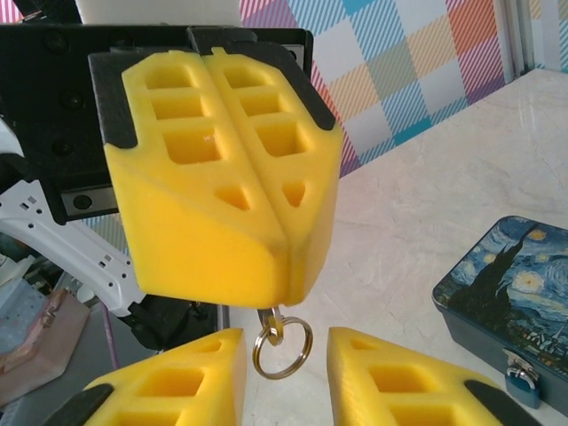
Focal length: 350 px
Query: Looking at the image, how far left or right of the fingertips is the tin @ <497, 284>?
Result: right: 193 millimetres
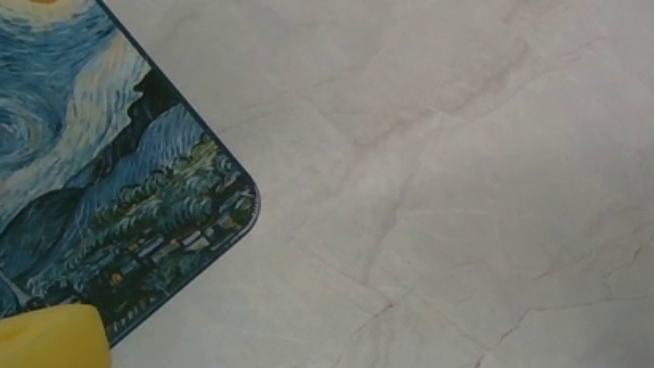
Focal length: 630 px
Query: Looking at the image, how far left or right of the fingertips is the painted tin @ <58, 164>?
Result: left: 109 millimetres
